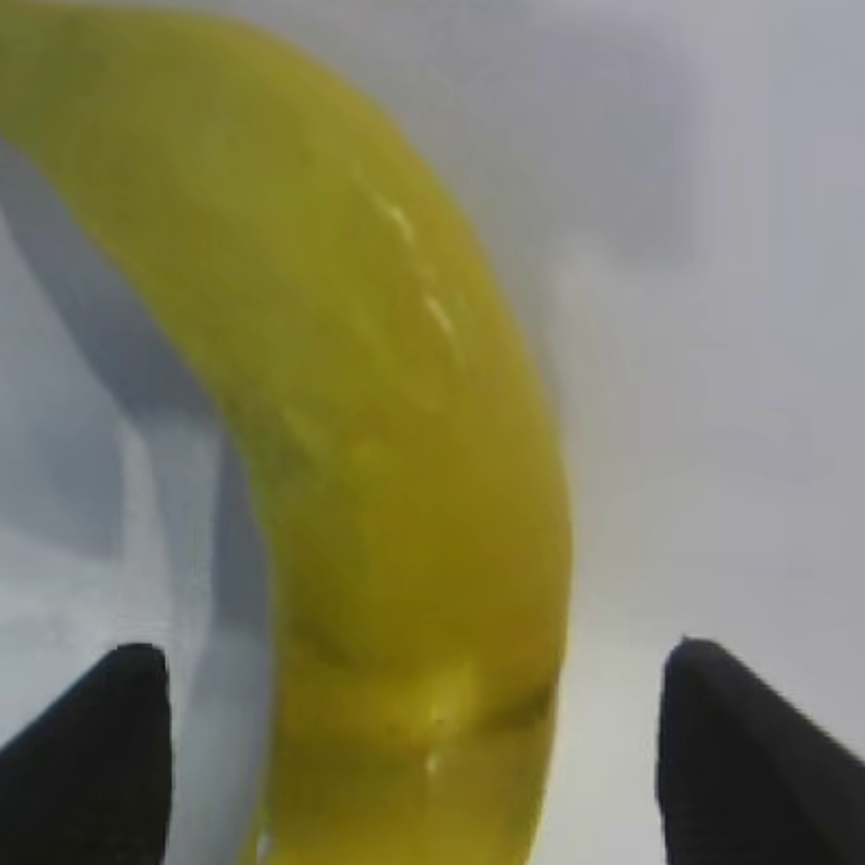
Left/right offset of the banana at 353,455 with respect to the end effector, in metres? Answer: The sideways correction needed to align the end effector with the banana at 353,455 is 0.007 meters to the left.
fingertips to the banana at 353,455, forward component along the tool axis only, in metres? Answer: Moving straight along its axis, the tool tip reaches the level of the banana at 353,455 after 0.007 meters.
Does the hand have to go higher or lower in its camera image to point at the banana at 353,455? Answer: For the fingers to point right at the banana at 353,455, the wrist-cam view says move up.
